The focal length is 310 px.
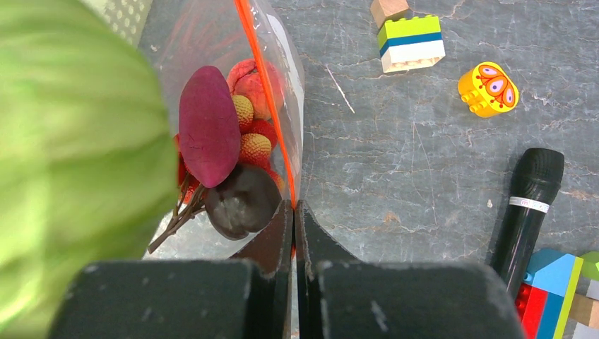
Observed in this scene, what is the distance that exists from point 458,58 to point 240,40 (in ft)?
0.896

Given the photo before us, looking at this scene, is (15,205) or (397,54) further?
(397,54)

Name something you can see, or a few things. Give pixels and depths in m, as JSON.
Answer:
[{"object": "yellow round toy", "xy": [487, 88], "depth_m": 0.347}, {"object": "black microphone", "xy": [525, 205], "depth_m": 0.340}]

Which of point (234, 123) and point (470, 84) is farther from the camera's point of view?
point (470, 84)

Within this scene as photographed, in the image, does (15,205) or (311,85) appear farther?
(311,85)

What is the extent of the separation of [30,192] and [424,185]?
36.5 centimetres

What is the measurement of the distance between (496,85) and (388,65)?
0.406 ft

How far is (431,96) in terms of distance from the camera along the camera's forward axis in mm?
377

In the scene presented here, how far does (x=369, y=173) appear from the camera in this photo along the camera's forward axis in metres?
0.369

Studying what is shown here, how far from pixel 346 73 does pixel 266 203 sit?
0.210 meters

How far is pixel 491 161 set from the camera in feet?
1.229

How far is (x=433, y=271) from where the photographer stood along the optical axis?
0.034 metres

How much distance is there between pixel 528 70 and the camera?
1.256ft

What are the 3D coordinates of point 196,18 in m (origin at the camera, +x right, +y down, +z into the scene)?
(-0.124, -0.188, 0.373)

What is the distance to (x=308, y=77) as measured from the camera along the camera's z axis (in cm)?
37.3

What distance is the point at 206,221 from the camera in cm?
35.9

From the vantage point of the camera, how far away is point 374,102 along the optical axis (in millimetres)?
374

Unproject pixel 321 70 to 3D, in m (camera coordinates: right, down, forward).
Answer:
(0.028, -0.123, 0.374)
